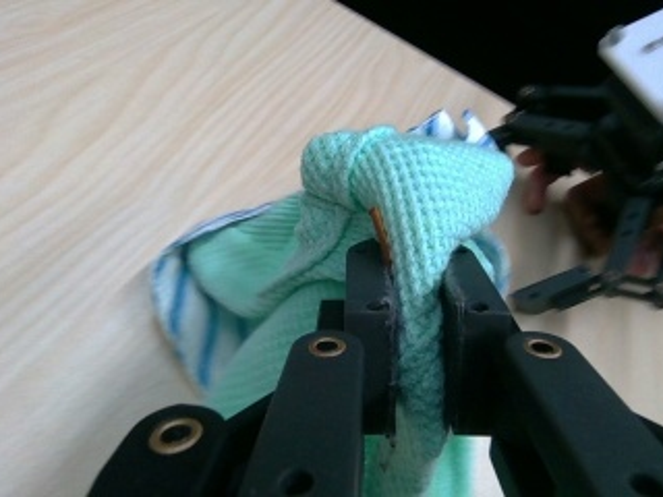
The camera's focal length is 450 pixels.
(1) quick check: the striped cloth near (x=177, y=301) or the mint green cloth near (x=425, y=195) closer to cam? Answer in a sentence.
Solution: Of the striped cloth near (x=177, y=301) and the mint green cloth near (x=425, y=195), the lower depth value goes to the mint green cloth.
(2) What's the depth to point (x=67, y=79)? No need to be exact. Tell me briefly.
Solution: Point (x=67, y=79) is at a depth of 23 cm.
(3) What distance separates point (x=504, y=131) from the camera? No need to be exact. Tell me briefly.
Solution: The distance from the camera to point (x=504, y=131) is 26 cm.
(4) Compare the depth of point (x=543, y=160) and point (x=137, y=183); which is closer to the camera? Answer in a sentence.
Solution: Of the two, point (x=543, y=160) and point (x=137, y=183), the one nearest the camera is point (x=137, y=183).
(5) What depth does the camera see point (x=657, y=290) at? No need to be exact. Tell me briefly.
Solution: Measured from the camera, point (x=657, y=290) is 20 cm away.
